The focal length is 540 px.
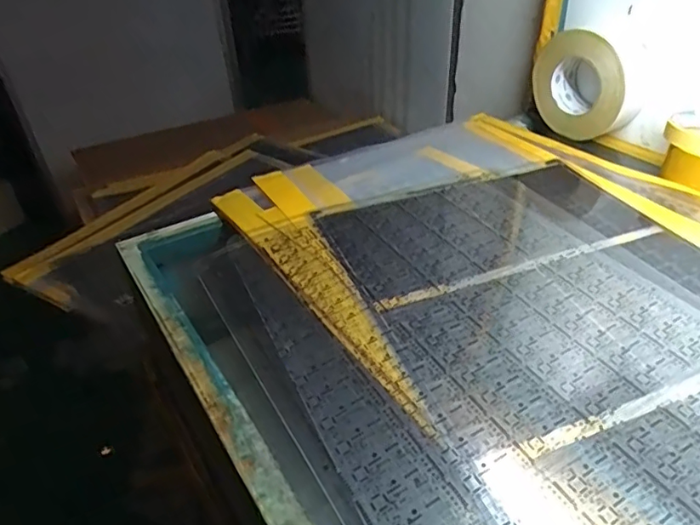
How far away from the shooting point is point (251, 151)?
1223 millimetres

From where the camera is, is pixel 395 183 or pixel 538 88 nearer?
pixel 395 183

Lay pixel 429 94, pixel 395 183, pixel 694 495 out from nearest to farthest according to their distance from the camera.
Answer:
pixel 694 495
pixel 395 183
pixel 429 94

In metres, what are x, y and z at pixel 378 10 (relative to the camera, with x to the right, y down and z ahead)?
(0.062, -0.555, 1.189)

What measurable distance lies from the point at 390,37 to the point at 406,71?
8.1 cm

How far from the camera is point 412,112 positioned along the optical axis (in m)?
1.26

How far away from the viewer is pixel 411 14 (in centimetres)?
114.5

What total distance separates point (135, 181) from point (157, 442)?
0.62 metres

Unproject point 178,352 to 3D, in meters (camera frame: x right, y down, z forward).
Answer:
(-0.139, 0.073, 0.446)

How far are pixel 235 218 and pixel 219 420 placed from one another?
10.80 inches

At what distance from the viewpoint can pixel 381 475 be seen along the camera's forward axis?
33.9 cm

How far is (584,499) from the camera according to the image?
1.030 ft

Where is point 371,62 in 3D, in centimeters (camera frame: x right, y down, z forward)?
(5.2, -48.2, 130.2)

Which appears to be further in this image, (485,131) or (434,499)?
(485,131)

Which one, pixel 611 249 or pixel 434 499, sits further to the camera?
pixel 611 249

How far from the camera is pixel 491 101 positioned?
106.0cm

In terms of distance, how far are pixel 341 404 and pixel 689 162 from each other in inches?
19.64

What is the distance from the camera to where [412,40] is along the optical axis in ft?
3.88

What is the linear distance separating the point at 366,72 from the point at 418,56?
17.1 cm

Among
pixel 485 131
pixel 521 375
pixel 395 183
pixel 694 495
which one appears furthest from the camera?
pixel 485 131

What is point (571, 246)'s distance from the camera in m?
0.53

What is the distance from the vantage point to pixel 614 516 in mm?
305

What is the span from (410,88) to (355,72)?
0.584 feet
